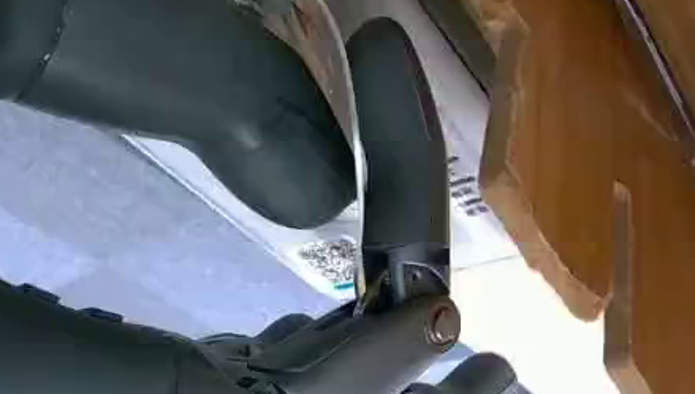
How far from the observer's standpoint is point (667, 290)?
0.087 m

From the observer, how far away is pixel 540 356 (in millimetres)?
303

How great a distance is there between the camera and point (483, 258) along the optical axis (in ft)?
0.638

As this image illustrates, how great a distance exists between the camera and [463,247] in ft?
0.630

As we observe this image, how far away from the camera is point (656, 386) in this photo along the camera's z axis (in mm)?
76

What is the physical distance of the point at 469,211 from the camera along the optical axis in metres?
0.180

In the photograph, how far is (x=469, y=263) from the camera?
197 mm
